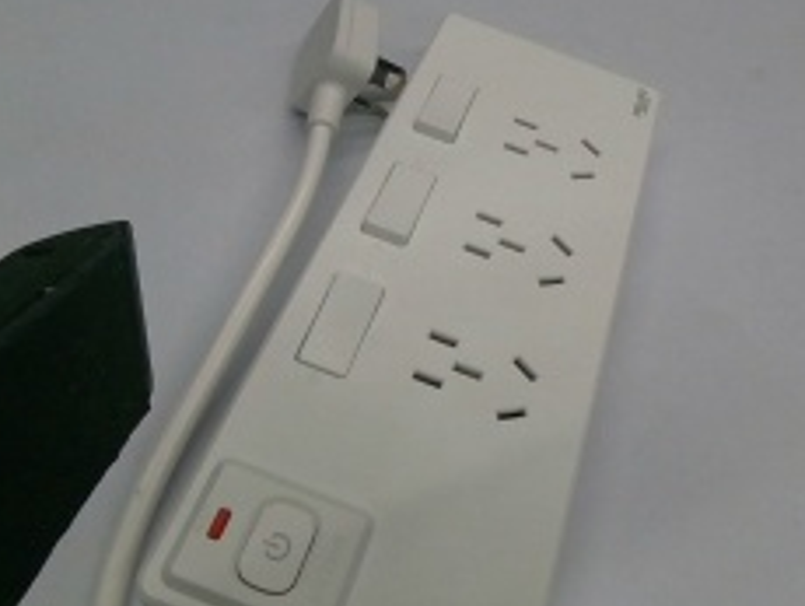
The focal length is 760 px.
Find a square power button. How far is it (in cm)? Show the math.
Location: (271, 544)
Endpoints: (253, 536), (303, 561)
Apparent size = √((303 − 253)² + (561 − 536)²) = 56 px
Physical size ≈ 1.2 cm
Distance = focal length × physical size / apparent size = 760 × 1.2 / 56 = 16.3 cm
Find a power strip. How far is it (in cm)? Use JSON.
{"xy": [456, 348], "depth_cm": 20.0}
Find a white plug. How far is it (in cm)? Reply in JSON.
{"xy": [337, 50], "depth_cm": 24.4}
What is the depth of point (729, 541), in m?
0.21
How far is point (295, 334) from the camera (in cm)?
19.4
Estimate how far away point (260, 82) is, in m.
0.28
